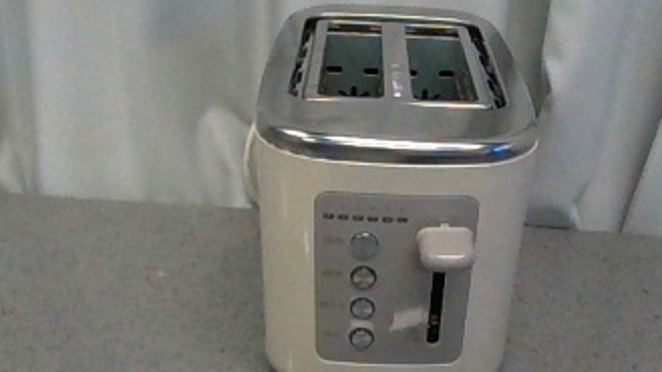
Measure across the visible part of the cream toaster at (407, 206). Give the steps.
Physical span ≈ 14.6 cm
Opposite edges: (253, 193), (523, 216)
Span in the image = √((523 − 253)² + (216 − 193)²) = 271 px
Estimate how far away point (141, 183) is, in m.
0.71
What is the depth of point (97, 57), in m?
0.65
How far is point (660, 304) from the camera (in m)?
0.62
